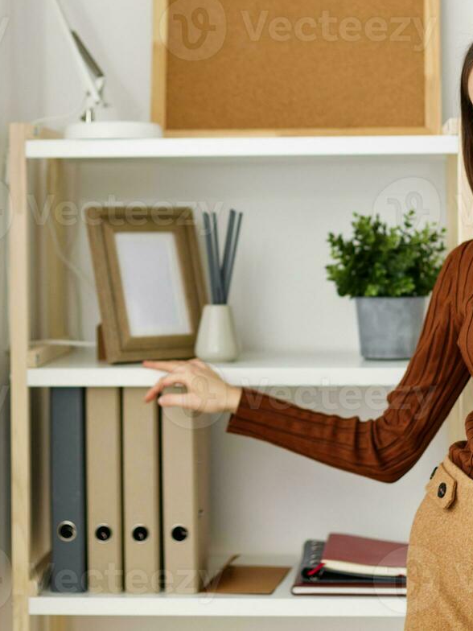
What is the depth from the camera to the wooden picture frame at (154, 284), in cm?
165.2
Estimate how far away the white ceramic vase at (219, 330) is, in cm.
163.6
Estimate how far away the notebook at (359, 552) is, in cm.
166.4
